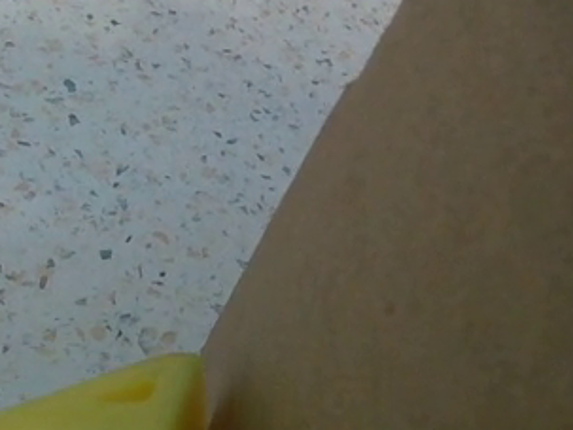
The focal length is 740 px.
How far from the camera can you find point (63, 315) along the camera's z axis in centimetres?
16.7

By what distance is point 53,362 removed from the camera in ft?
0.528

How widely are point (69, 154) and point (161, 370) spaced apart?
11.5 centimetres

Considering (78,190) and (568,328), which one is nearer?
(568,328)

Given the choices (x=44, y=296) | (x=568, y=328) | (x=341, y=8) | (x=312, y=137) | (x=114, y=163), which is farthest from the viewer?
(x=341, y=8)

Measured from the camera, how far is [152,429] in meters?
0.073

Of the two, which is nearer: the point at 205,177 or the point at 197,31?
the point at 205,177

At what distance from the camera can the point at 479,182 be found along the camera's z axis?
67 mm

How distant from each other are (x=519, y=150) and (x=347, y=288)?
27mm

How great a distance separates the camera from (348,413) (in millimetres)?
76

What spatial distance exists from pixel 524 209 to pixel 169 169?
0.479 feet

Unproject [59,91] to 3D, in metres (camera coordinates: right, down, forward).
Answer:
(-0.062, -0.033, 0.197)

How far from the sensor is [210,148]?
20.6 cm

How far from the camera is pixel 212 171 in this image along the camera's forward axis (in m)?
0.203

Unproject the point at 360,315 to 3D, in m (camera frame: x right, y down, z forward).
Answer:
(0.008, 0.010, 0.078)

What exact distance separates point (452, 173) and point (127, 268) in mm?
122

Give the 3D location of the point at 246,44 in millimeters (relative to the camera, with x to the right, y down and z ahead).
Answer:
(-13, -55, 234)

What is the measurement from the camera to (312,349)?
0.084 m

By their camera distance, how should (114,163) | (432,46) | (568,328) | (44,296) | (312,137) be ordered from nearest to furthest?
(568,328) → (432,46) → (44,296) → (114,163) → (312,137)

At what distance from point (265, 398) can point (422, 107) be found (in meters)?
0.039

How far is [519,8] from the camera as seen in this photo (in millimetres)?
67

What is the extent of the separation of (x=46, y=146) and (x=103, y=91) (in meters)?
0.025

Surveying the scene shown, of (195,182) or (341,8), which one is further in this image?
(341,8)
